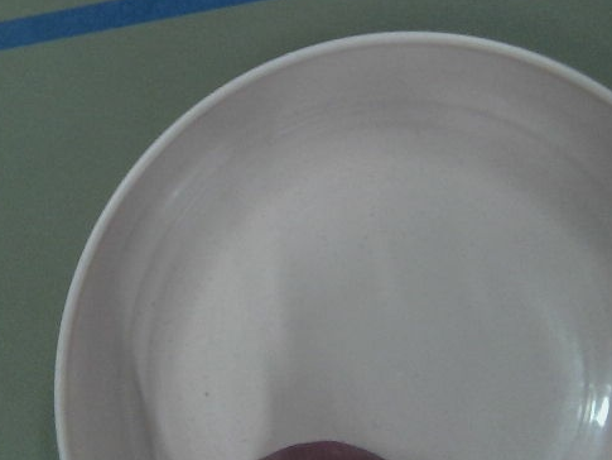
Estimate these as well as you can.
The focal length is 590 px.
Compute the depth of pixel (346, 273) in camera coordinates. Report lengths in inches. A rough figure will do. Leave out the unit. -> 7
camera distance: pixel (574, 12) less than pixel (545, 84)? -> No.
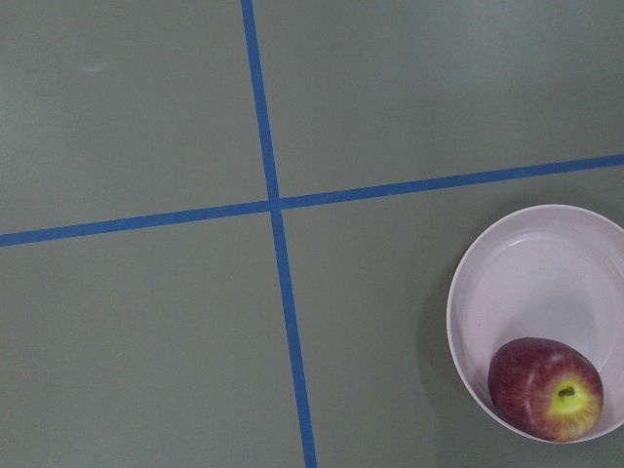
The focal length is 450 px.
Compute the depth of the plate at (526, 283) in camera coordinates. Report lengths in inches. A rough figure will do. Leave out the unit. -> 16
